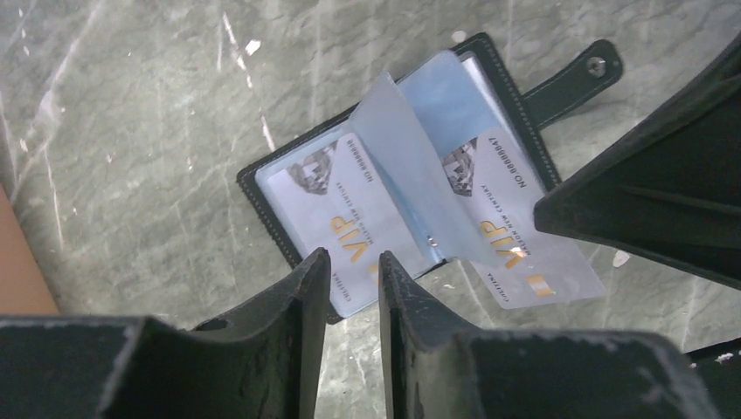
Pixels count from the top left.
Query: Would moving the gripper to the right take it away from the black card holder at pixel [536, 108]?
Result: no
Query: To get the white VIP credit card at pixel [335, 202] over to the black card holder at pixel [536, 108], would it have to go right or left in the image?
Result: right
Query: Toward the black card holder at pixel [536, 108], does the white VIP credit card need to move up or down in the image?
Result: up
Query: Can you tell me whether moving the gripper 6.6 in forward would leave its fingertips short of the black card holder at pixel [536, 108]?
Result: no
